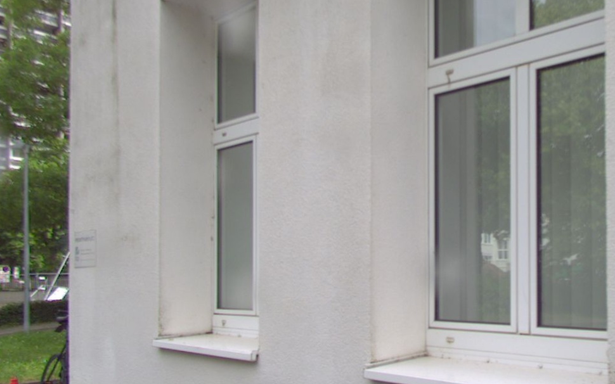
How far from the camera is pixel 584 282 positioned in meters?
2.70

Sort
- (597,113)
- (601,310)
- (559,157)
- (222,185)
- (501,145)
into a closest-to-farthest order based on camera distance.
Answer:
(601,310)
(597,113)
(559,157)
(501,145)
(222,185)

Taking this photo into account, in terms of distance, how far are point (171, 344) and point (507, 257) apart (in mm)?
2318

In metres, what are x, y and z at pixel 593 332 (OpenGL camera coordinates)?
(1.34, -0.63, -2.77)

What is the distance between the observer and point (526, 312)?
263 centimetres

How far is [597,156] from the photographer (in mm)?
2891

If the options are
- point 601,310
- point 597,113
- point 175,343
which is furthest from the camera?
point 175,343

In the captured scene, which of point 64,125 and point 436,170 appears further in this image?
point 64,125

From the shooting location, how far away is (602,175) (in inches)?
110

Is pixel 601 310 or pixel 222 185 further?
pixel 222 185

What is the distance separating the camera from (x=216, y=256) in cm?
460

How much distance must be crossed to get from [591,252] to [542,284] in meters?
0.29

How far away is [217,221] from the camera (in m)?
4.63

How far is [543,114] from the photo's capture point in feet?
10.7

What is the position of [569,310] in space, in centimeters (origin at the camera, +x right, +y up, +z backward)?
(131, -57, -300)

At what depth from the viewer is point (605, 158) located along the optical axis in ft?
9.43

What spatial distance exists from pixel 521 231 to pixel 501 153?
1.46 feet

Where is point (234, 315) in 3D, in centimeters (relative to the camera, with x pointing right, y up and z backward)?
(-53, -89, -475)

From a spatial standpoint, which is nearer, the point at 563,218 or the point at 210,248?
the point at 563,218

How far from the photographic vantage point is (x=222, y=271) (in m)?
4.56

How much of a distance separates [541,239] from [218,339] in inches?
94.6

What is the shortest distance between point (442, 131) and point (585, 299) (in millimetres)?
1049

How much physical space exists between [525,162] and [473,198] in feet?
2.17
